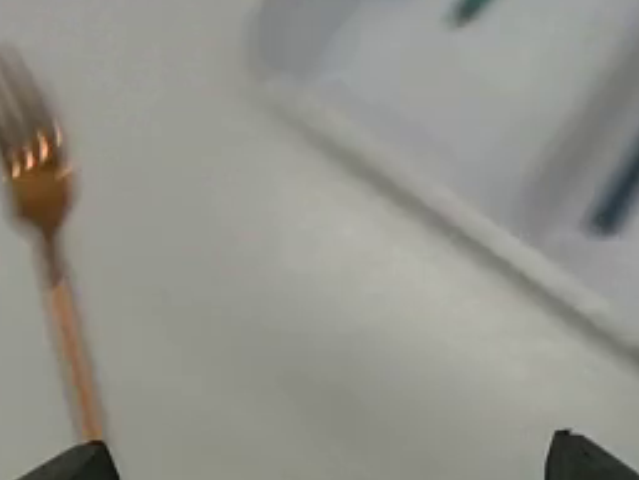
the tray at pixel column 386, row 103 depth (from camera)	28.6 cm.
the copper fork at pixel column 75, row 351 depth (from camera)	30.1 cm.
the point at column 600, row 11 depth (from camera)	27.6 cm.
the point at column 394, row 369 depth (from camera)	27.0 cm.
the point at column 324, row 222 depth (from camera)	28.7 cm.
